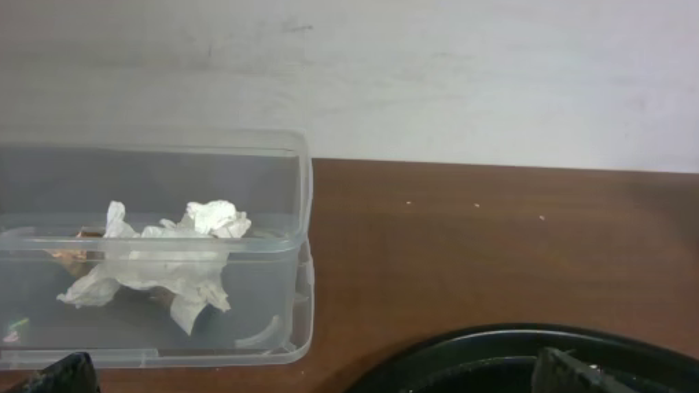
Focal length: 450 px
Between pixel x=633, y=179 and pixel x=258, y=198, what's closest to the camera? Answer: Pixel x=258, y=198.
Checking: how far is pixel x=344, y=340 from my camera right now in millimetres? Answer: Around 329 millimetres.
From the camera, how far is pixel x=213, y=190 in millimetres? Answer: Around 432 millimetres.
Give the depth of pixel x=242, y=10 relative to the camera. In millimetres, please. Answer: Around 535 millimetres.
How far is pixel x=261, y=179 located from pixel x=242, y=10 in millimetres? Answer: Around 237 millimetres.
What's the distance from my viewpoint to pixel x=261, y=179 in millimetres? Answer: Around 427 millimetres.
